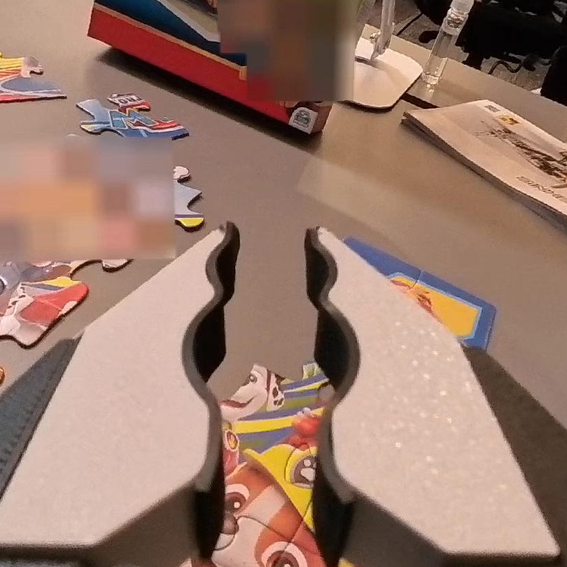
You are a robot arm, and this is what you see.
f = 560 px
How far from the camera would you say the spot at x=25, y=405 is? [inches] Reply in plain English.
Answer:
It's about 3.2 inches away.
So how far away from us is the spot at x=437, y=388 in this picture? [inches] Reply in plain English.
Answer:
I'd estimate 3.4 inches.
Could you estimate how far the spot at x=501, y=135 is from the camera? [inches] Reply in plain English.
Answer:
It's 18.8 inches away.
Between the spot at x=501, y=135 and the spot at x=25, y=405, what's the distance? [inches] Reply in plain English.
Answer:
18.7 inches or so.
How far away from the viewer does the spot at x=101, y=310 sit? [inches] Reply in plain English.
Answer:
It's about 9.2 inches away.
